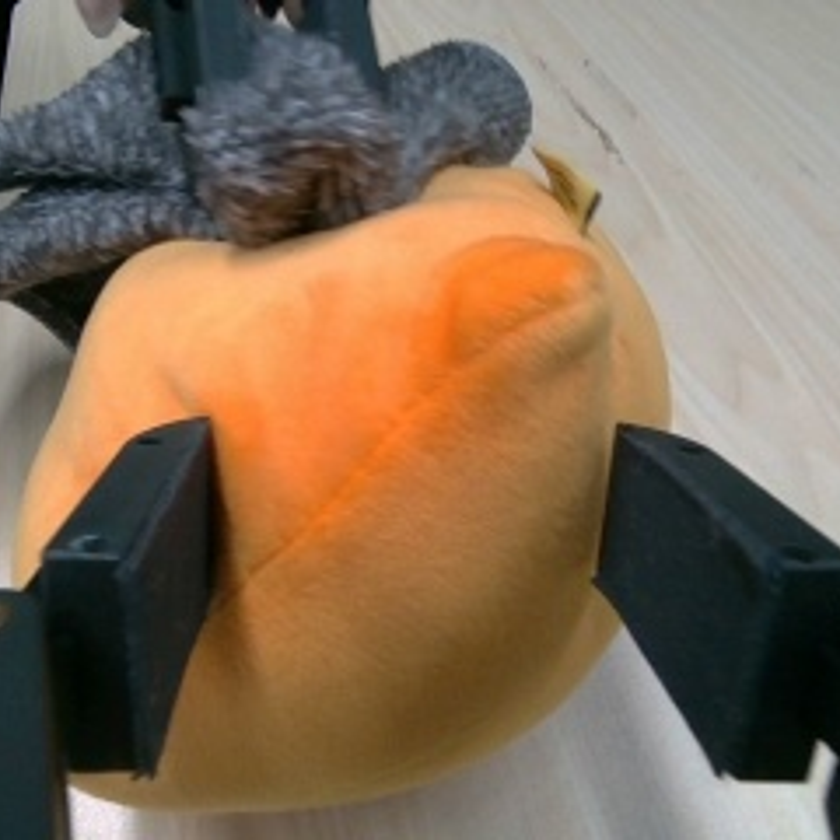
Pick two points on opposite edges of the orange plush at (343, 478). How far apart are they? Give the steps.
Actual size ≈ 8.1 cm
Edge pixels: (282, 246), (423, 777)
Size in pixels = √((423 − 282)² + (777 − 246)²) = 549 px
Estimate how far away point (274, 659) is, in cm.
9.0
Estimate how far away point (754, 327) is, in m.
0.27
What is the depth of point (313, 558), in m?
0.09
